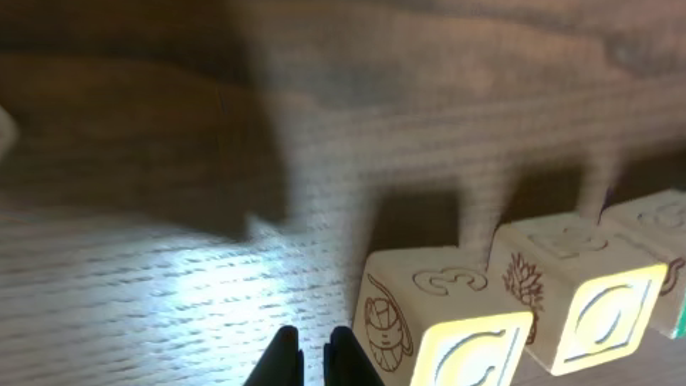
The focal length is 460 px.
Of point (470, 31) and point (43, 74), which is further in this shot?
point (470, 31)

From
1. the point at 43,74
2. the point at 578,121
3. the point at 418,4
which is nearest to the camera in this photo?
the point at 43,74

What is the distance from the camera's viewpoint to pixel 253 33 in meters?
0.091

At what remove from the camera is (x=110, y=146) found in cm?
8.9

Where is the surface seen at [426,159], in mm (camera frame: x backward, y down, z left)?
(-118, -8, -21)

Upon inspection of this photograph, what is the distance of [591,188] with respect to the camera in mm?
146

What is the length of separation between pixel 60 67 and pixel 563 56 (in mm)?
116

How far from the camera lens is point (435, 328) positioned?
9.9 cm

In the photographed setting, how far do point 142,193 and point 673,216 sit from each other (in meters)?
0.151

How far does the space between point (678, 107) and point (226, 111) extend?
135 mm

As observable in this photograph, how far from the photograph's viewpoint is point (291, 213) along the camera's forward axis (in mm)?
110

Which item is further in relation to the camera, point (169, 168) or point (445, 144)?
point (445, 144)

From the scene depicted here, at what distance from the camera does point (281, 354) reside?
0.082 m

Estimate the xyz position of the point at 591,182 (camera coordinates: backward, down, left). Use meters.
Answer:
(-0.144, -0.003, -0.075)

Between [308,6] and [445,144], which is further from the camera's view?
[445,144]

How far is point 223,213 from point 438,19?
6.5 cm

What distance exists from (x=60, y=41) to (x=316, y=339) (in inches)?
3.74

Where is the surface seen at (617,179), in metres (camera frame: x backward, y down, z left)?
(-0.148, -0.004, -0.085)

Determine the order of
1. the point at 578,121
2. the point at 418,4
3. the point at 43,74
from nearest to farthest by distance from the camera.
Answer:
1. the point at 43,74
2. the point at 418,4
3. the point at 578,121

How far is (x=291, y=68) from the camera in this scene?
0.315 feet

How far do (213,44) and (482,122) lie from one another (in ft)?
0.227

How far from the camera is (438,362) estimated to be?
10.4 centimetres

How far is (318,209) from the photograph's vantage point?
0.112 metres
